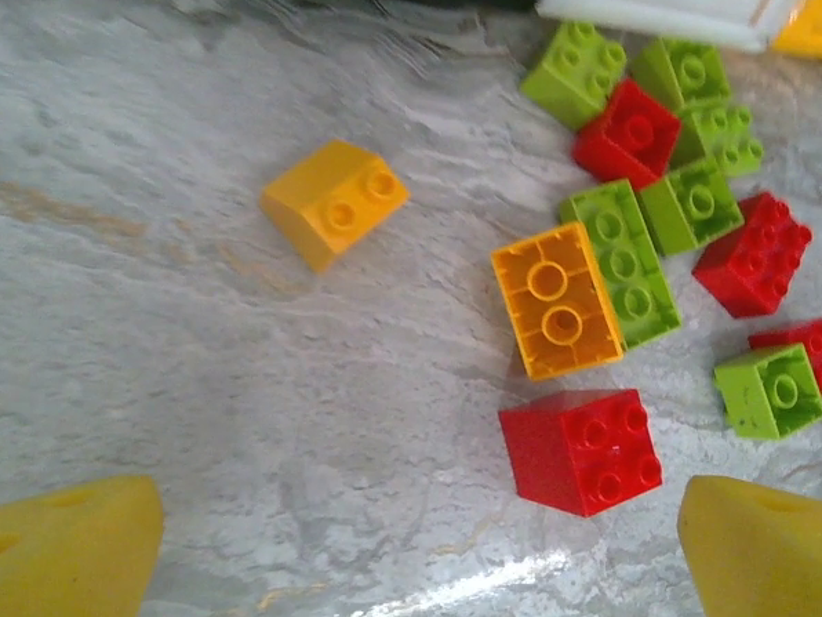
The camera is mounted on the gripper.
Input: To close the horizontal gap between the long green lego located at (573, 82) and the gripper by moving only the gripper, should it be shifted right or left? Return JSON.
Output: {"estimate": "right"}
Input: Which way should the gripper drift, left or right, to bump into the red lego located at (578, 446)? Return JSON.
Output: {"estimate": "right"}
Input: Poking the red lego located at (578, 446) so it moves away from the image's vertical centre line: left or right side? Return JSON.
Output: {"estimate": "left"}
